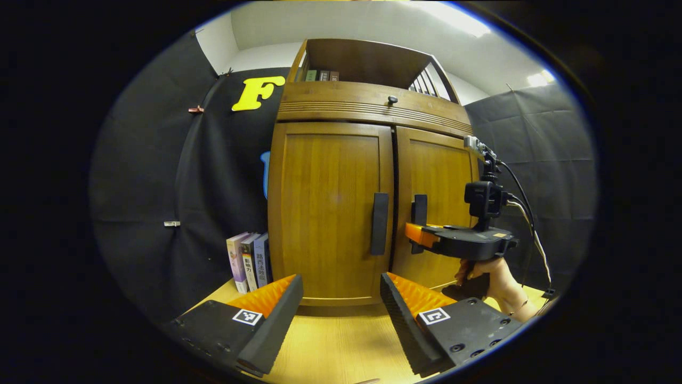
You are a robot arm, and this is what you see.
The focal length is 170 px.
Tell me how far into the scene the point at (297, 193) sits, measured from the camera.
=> Around 364 mm
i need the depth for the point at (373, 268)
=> Around 386 mm
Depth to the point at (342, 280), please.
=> Around 386 mm
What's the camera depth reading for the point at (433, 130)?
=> Around 384 mm
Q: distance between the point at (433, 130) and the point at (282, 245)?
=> Around 508 mm
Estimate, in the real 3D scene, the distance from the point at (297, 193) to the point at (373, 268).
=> Around 277 mm
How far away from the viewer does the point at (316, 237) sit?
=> Around 371 mm
